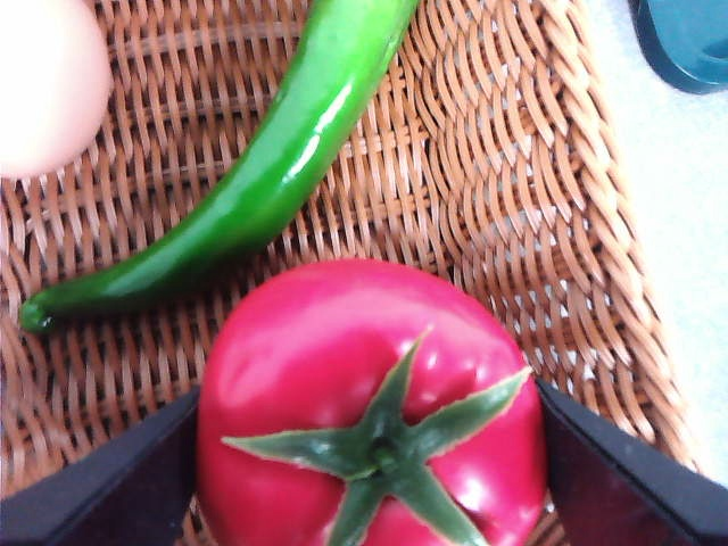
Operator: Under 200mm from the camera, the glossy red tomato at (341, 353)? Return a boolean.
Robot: true
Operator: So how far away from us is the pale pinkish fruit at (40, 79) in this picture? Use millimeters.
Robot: The depth is 131mm.
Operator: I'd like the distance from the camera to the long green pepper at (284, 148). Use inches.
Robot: Looks like 5.8in.
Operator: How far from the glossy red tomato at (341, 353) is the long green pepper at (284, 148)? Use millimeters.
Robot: ~73mm
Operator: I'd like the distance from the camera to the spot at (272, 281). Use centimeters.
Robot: It's roughly 11.6cm from the lens.
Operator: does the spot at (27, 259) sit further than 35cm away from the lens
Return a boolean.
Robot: false
